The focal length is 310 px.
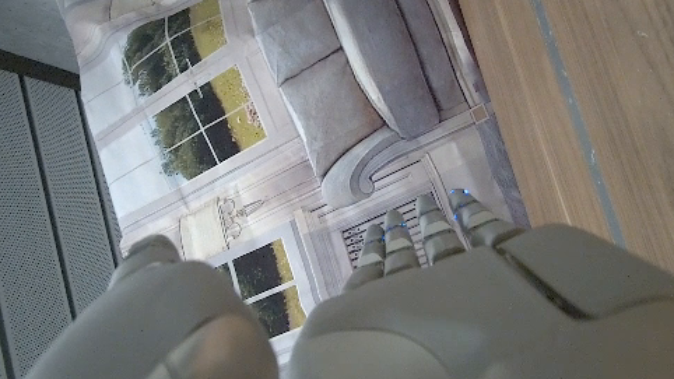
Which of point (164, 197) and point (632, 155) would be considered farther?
point (164, 197)

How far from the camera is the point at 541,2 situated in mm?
282

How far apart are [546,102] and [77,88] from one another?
1984 mm

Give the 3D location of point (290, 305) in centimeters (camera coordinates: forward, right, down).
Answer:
(61.7, -9.0, 21.0)

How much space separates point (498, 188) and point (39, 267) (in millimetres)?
1521

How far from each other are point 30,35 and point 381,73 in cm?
153.7

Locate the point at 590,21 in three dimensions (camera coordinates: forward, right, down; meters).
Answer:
(0.220, 0.188, -0.114)

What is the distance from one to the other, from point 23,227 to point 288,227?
1168 millimetres

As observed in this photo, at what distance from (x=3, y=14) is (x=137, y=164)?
101.8 cm

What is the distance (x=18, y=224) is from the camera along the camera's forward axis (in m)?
1.168

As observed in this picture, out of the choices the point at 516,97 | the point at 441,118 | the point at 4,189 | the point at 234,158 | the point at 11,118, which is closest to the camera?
the point at 516,97

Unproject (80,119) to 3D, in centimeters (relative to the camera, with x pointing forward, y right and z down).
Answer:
(153.1, -120.5, -30.3)

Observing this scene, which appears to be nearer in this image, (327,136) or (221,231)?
(327,136)

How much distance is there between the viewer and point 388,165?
0.579 metres

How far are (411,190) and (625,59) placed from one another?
1.258 feet

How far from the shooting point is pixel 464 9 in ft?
1.716

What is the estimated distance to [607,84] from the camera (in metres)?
0.220

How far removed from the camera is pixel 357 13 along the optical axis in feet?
1.910

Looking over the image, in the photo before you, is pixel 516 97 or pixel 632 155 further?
pixel 516 97

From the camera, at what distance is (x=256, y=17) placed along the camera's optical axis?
642mm

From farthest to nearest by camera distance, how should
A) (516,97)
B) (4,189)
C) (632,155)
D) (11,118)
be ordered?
(11,118) → (4,189) → (516,97) → (632,155)

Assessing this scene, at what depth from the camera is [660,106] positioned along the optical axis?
0.582 ft

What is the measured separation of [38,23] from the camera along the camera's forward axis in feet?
4.122
